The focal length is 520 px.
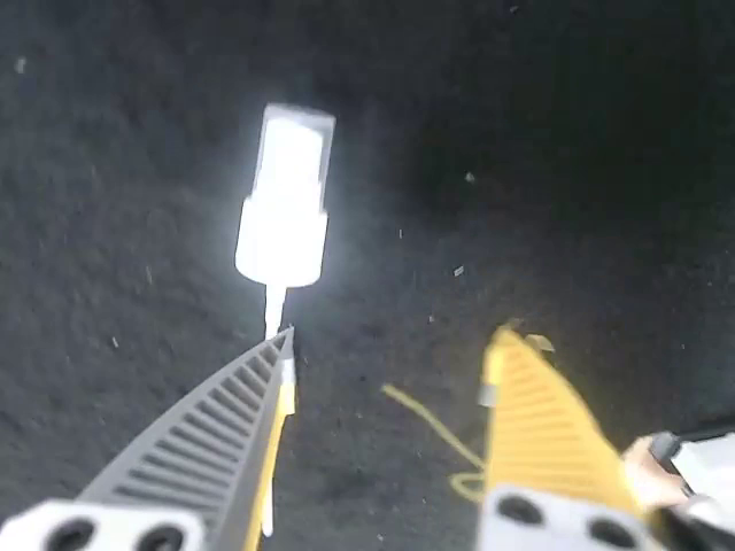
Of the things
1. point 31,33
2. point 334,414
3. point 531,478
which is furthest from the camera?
point 334,414

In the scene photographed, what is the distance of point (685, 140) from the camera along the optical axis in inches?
5.62

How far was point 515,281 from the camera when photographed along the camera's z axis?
6.37 inches

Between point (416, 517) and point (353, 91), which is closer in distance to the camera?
point (353, 91)

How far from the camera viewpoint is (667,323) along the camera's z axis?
0.542 ft

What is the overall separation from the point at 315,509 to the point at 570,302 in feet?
0.403

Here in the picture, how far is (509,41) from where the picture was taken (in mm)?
135

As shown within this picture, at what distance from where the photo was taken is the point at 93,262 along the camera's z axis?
0.164m

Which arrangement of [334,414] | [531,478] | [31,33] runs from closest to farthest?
1. [531,478]
2. [31,33]
3. [334,414]

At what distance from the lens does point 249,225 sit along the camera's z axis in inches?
5.63

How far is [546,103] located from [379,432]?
0.395 ft

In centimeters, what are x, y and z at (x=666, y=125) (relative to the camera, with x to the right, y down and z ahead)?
(8.4, -3.9, 14.1)

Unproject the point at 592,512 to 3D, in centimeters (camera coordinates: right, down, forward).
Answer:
(3.4, 3.5, 7.5)

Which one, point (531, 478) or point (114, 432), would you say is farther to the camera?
point (114, 432)

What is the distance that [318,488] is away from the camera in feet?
0.651

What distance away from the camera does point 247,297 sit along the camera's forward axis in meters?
0.167

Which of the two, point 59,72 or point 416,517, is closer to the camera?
point 59,72

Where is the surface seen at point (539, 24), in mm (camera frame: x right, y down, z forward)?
(47, -62, 133)

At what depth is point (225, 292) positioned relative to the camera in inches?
6.55

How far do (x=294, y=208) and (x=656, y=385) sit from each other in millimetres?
134

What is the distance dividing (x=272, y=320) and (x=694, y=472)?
0.162 m

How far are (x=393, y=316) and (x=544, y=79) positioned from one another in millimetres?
81

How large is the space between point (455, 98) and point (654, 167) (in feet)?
0.194
